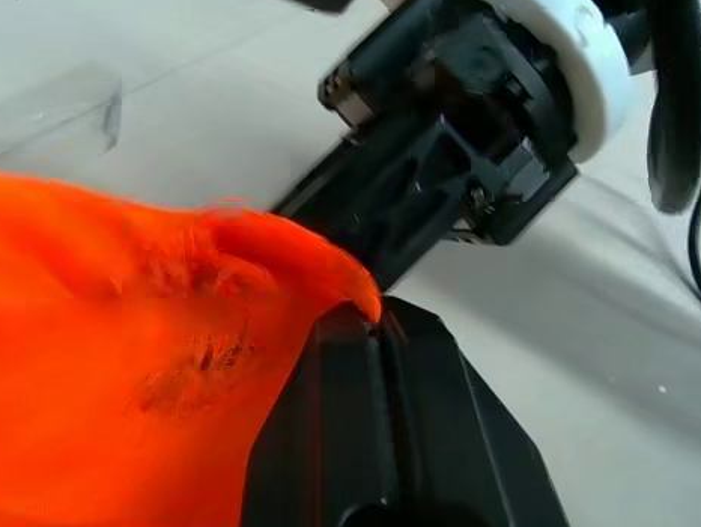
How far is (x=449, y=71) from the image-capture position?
127mm

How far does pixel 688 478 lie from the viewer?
21.1 centimetres

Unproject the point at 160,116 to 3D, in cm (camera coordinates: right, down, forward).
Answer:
(-8.8, -6.8, 27.3)

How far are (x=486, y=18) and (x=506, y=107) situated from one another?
1.9cm

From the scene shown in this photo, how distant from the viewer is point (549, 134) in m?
0.135

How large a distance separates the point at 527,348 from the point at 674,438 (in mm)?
61

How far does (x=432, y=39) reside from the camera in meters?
0.131

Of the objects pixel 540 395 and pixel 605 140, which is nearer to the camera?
pixel 605 140

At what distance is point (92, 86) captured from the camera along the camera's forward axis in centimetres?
27.5

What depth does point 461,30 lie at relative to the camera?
12.9cm

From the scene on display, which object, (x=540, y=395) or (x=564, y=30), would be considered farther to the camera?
(x=540, y=395)

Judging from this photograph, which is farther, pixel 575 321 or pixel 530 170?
pixel 575 321

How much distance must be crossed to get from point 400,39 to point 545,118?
36 mm

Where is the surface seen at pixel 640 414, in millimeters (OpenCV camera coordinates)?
(107, 56, 225)

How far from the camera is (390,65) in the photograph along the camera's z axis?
133 millimetres

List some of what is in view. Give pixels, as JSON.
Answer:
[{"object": "orange cloth", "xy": [60, 350]}]

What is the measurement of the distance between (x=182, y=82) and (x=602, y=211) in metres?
0.224

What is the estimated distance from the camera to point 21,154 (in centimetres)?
23.2
